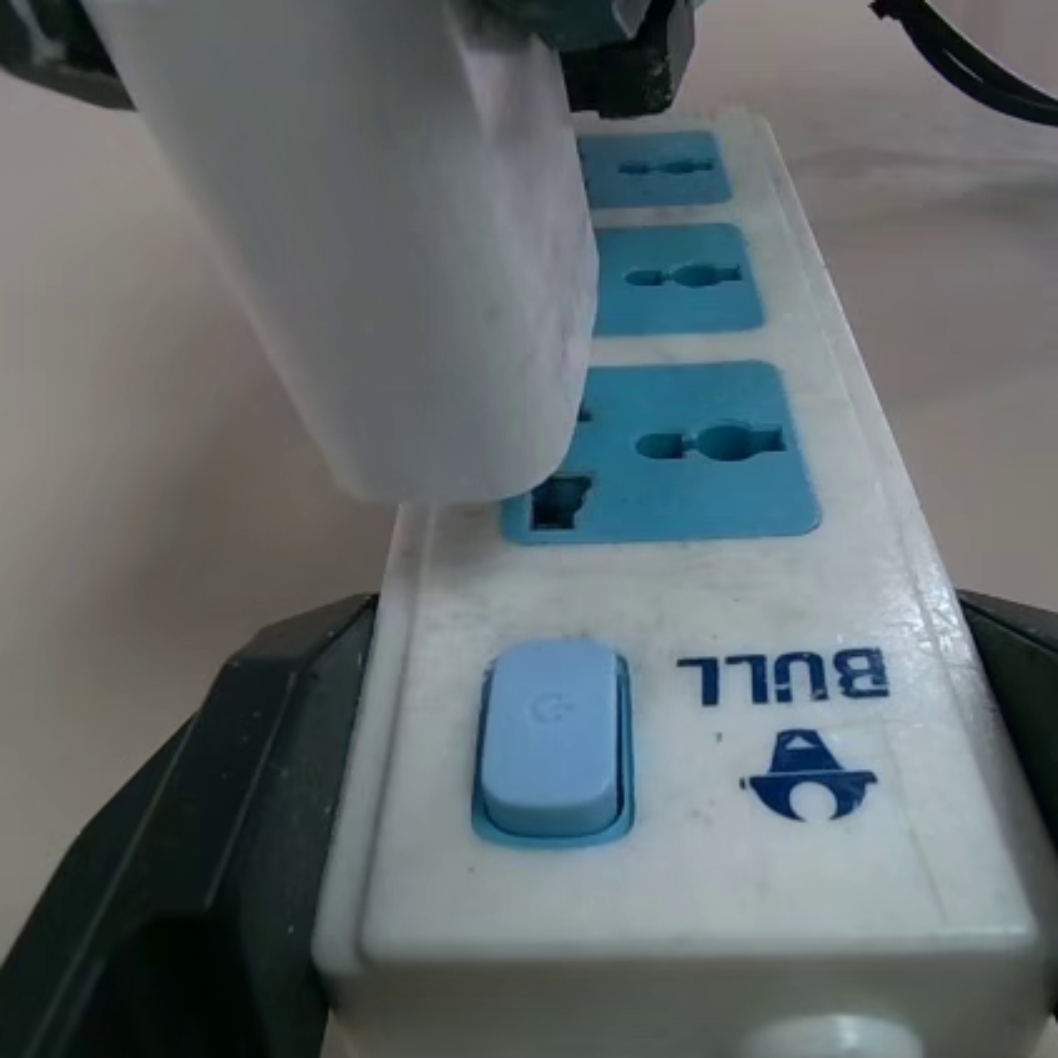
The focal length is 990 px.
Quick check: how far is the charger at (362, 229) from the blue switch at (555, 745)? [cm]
4 centimeters

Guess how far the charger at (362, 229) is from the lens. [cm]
7 centimeters

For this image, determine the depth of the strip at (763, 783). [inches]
3 inches

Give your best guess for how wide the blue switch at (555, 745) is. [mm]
12 millimeters

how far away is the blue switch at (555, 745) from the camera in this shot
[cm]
8 centimeters

